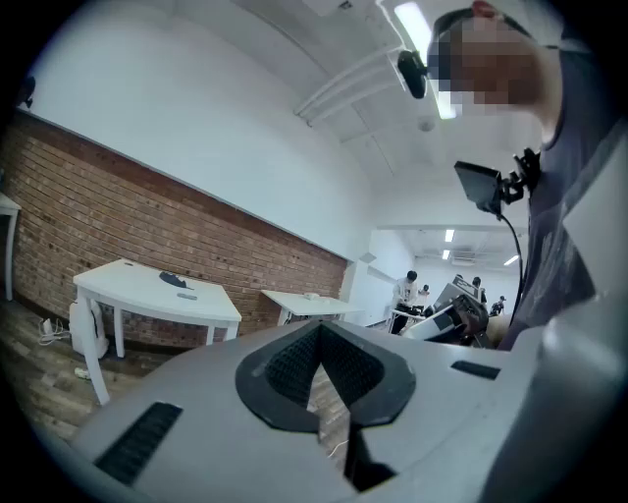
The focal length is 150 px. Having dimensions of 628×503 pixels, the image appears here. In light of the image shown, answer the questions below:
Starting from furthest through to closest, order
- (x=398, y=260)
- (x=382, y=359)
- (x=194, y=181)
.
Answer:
(x=398, y=260) → (x=194, y=181) → (x=382, y=359)

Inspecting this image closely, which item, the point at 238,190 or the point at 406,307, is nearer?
the point at 238,190

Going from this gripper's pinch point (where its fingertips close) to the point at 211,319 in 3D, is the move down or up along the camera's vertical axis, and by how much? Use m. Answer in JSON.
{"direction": "down", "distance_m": 0.261}

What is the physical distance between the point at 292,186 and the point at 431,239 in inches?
186.03

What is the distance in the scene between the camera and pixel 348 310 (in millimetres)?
1497

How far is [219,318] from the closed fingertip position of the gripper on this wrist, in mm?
693

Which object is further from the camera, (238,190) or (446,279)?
(446,279)

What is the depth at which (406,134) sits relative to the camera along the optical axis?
152.7 cm

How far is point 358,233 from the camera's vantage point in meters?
2.394

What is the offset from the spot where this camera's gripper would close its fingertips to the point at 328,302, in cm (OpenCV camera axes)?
(12.3, 57.6, 160.4)

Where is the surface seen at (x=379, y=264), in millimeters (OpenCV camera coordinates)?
(1334, 328, 3048)

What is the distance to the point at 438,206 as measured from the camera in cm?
170.8

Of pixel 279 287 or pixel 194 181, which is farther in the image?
pixel 279 287

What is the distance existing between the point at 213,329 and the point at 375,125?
2.838 m

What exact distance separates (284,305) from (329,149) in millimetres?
1957

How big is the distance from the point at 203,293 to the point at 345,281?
2016 mm

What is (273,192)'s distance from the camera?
1.288m

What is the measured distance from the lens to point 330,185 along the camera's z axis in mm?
1832

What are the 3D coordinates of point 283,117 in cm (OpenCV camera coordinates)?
(-36.6, -141.6, 125.5)

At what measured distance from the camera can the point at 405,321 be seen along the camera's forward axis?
2311 mm

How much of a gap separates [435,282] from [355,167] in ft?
17.526

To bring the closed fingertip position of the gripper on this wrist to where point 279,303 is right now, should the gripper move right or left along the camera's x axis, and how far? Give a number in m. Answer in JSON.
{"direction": "left", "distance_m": 0.315}

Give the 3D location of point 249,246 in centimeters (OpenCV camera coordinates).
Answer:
(-62.6, -3.2, 130.4)

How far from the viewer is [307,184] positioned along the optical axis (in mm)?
1567

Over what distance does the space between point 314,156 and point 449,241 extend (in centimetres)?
442.1

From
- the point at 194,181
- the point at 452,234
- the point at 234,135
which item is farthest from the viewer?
the point at 452,234

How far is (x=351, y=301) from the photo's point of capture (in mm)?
2292
